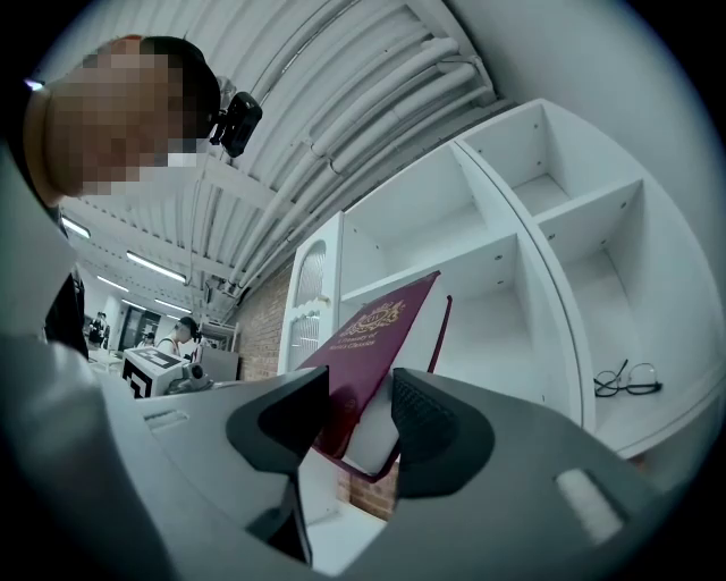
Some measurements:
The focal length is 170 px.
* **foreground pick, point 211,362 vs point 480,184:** Point 480,184
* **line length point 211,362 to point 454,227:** 2.83m
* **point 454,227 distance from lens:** 0.51m
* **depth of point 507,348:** 0.33m
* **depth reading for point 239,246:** 2.23m
